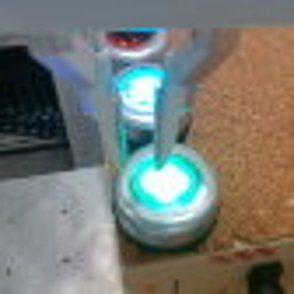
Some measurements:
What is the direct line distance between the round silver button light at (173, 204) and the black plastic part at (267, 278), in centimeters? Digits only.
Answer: 12.4
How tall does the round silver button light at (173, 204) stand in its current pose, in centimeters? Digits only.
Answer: 4.1
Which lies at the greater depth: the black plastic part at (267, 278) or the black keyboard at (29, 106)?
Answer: black keyboard
